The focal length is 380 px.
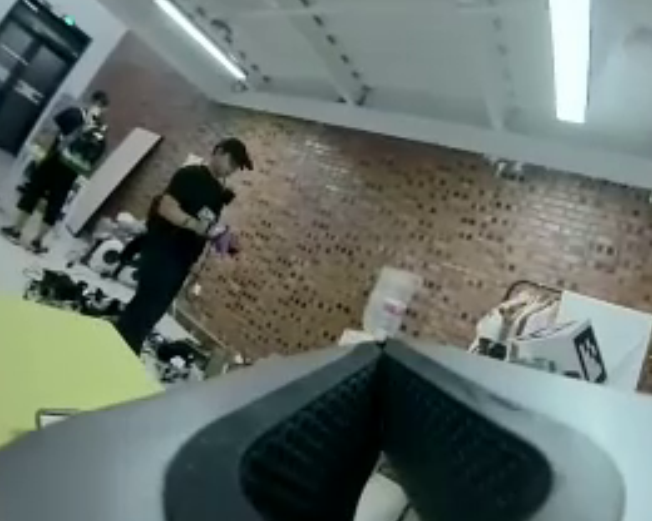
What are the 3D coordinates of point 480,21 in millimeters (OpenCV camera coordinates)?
(889, -1359, 1779)

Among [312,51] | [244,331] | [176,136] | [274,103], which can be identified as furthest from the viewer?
[176,136]

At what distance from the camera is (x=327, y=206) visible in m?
3.391

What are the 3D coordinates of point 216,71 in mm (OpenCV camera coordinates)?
(-1442, -2318, 4340)

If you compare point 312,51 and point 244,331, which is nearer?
point 312,51

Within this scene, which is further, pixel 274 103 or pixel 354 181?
pixel 274 103

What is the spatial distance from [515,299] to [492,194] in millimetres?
998

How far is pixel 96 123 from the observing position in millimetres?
3094

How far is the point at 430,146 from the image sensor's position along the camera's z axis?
3018 millimetres

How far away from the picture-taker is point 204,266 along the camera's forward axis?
3948mm

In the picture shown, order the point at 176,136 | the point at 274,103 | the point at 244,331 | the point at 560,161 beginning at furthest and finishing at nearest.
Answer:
the point at 176,136 > the point at 274,103 > the point at 244,331 > the point at 560,161

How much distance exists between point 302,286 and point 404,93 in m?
2.002

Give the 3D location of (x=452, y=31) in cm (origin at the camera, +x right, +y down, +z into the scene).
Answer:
(85.2, -153.3, 215.3)

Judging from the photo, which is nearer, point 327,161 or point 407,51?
point 407,51

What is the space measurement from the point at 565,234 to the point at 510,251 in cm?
40.6

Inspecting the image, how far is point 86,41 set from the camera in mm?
6597

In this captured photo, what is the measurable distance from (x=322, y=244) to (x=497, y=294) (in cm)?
150.2

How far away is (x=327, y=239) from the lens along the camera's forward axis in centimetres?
330.9

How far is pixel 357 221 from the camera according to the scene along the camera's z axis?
3.200 meters

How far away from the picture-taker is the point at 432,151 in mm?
2994

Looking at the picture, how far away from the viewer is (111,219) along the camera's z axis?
16.331 feet

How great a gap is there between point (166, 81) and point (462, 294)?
18.660ft

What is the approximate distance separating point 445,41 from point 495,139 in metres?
0.899
